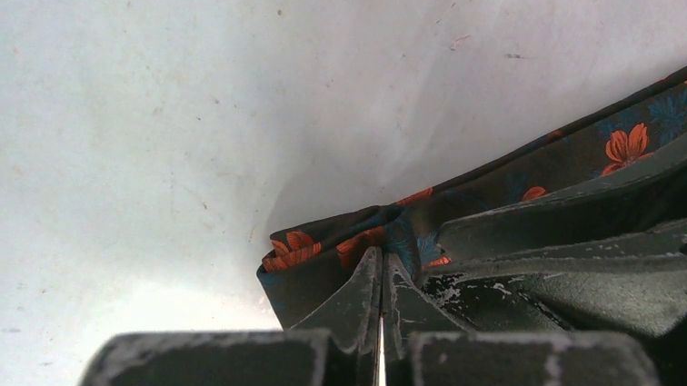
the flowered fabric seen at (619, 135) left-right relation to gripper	right
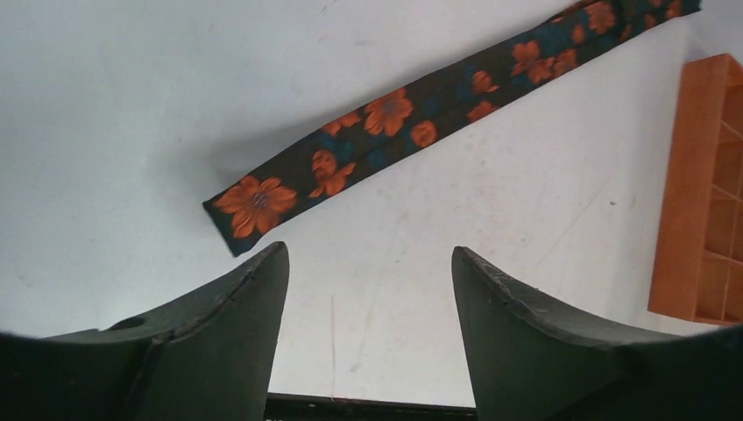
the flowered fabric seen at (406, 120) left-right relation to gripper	right
